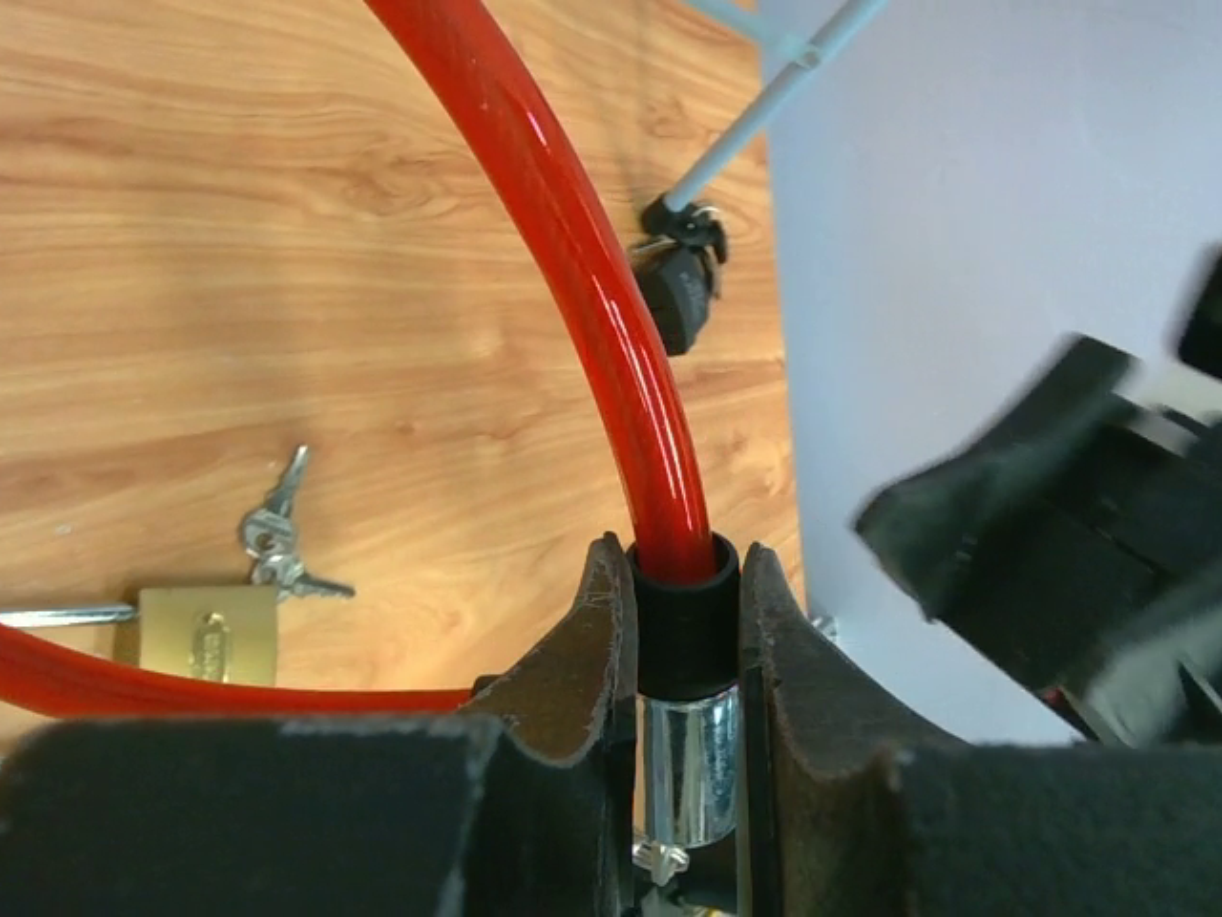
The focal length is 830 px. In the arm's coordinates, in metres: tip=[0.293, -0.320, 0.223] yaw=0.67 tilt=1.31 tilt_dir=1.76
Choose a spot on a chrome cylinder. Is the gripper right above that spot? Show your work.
Chrome cylinder: at (692, 726)
Where the gripper would land: (102, 561)
Offset right in the image ≈ -0.015 m, ignoring height (the point only appears right of the landing spot because of the viewpoint)
Offset up in the image ≈ -0.025 m
Image right, in the arm's axes = (cos(yaw), sin(yaw)) = (cos(0.67), sin(0.67)) = (0.784, 0.621)
Image up, in the arm's axes = (-sin(yaw), cos(yaw)) = (-0.621, 0.784)
Move = offset right · image right + offset up · image up = -0.015 · (0.784, 0.621) + (-0.025) · (-0.621, 0.784) = (0.004, -0.029) m
New position = tip + move = (0.293, -0.320) + (0.004, -0.029) = (0.297, -0.349) m
Distance to move = √(0.004² + (-0.029)²) = 0.029 m
Lined up (within 0.02 m)? 0.029 ≥ 0.02, so no
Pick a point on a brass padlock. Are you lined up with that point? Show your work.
Brass padlock: at (203, 635)
Where the gripper would land: (102, 561)
Offset right in the image ≈ 0.025 m
Offset up in the image ≈ -0.023 m
Image right, in the arm's axes = (cos(yaw), sin(yaw)) = (cos(0.67), sin(0.67)) = (0.784, 0.621)
Image up, in the arm's axes = (-sin(yaw), cos(yaw)) = (-0.621, 0.784)
Move = offset right · image right + offset up · image up = 0.025 · (0.784, 0.621) + (-0.023) · (-0.621, 0.784) = (0.034, -0.003) m
New position = tip + move = (0.293, -0.320) + (0.034, -0.003) = (0.327, -0.323) m
Distance to move = √(0.034² + (-0.003)²) = 0.034 m
Lined up (within 0.02 m)? 0.034 ≥ 0.02, so no
